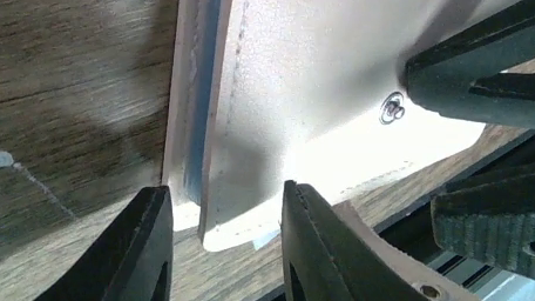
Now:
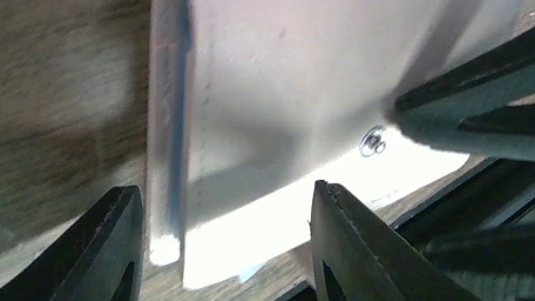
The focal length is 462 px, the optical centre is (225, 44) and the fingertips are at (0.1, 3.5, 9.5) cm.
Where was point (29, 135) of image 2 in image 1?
[71, 84]
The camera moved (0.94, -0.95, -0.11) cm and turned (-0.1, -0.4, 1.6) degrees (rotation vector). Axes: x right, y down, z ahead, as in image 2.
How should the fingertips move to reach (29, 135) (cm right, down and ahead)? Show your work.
Match in image 1: (71, 84)
Lens distortion: small
Without the rotation = (71, 84) rotated by (0.1, 0.4, -1.6) degrees = (76, 87)
Disparity in y = 87 - 135 = -48 px
Pixels from centre = 87 - 44 = 43 px
Depth = (focal length * move down - pixels from centre * move ahead) / disparity = (462 * (-0.95) - 43 * (-0.11)) / (-48) = (-438.9 - (-4.73)) / (-48) = -434.17 / (-48) = 9.0 cm
Right of the camera = (x - centre x) * depth / focal length = (29 - 225) * 9.0 / 462 = -3.8 cm
Down from the camera = (y - centre y) * depth / focal length = (135 - 44) * 9.0 / 462 = 1.8 cm
Offset = (right, down, depth) - fingertips = (-3.8, 1.8, 9.0) - (0.1, 3.5, 9.5) = (-3.9, -1.7, -0.5) cm
Between the fingers? maybe
